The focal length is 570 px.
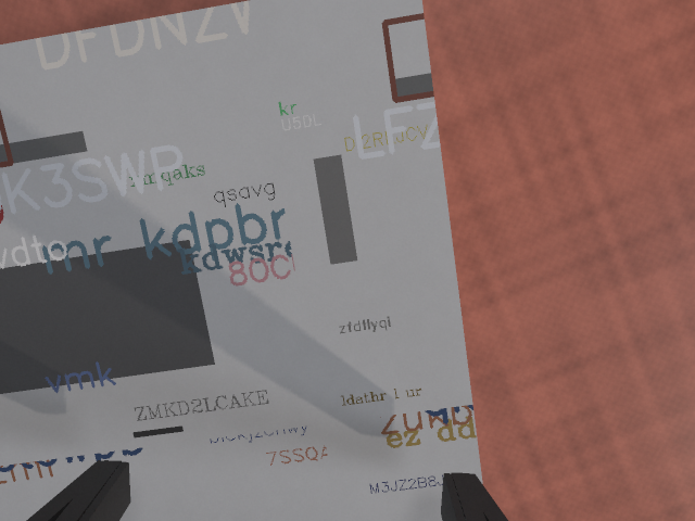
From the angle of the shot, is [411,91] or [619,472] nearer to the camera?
[411,91]

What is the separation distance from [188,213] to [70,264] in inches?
1.06

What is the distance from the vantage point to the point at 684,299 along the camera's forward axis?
124 mm

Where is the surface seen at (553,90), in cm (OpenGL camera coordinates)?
(4.3, 3.5, -11.7)

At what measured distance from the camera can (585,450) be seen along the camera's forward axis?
131mm

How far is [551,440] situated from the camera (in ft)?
0.429

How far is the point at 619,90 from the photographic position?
117 mm

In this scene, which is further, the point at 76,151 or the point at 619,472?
the point at 619,472

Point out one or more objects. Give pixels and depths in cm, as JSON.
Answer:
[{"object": "book", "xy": [231, 266], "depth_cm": 11.4}]

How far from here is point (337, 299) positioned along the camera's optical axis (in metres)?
0.115

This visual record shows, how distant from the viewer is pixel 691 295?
12.4 centimetres

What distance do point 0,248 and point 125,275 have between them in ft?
0.085

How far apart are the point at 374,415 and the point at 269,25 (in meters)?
0.080

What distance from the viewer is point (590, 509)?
13.4 centimetres

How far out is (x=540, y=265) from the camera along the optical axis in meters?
0.124

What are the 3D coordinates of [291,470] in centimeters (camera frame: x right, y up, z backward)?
(-1.2, -4.5, -12.2)

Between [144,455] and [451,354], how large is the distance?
0.069 m
